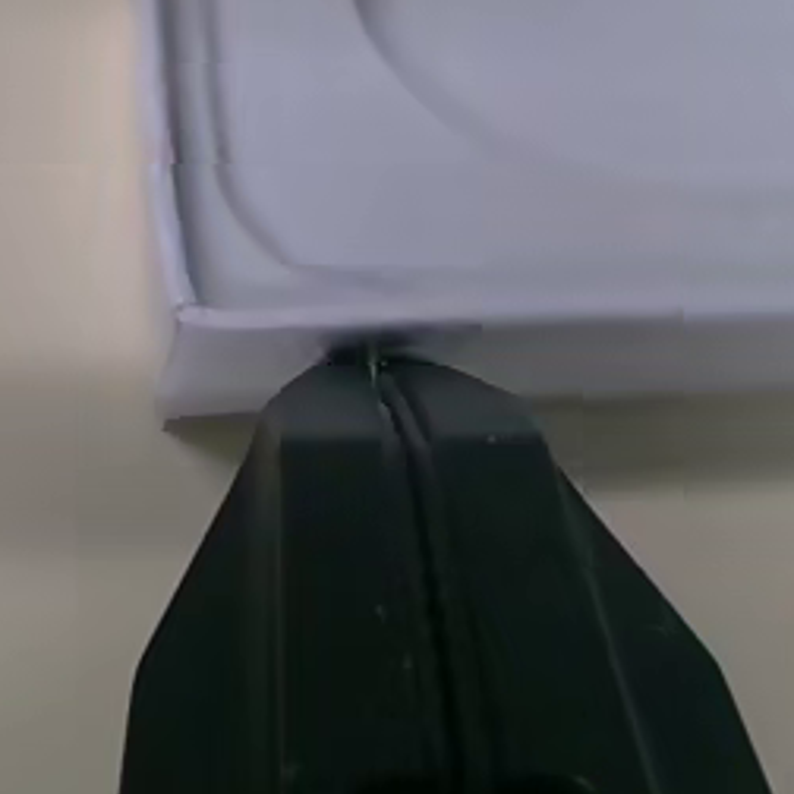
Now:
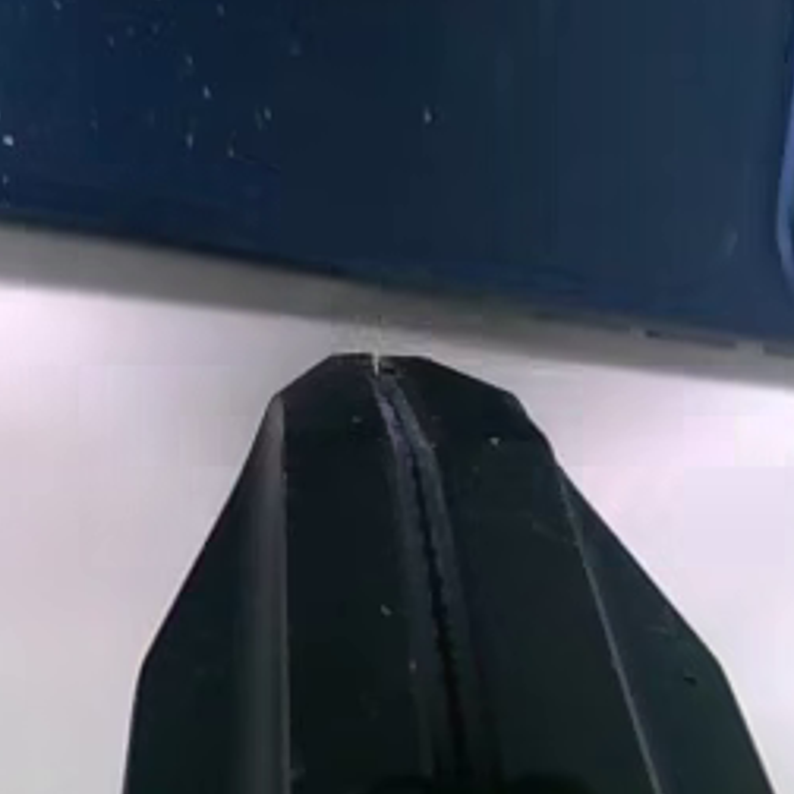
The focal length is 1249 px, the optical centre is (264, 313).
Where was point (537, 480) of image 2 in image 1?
on the gripper
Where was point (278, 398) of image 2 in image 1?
on the gripper
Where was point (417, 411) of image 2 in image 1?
on the gripper
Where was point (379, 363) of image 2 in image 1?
on the gripper
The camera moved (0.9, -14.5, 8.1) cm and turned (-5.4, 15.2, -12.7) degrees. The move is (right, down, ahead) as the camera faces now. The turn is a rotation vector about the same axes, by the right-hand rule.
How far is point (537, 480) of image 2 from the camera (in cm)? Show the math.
Same point in image 1: it moves with the camera, so can't triangulate
Depth by eye: about 7.1 cm
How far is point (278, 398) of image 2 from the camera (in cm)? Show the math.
Same point in image 1: it moves with the camera, so can't triangulate
Depth by eye: about 8.6 cm
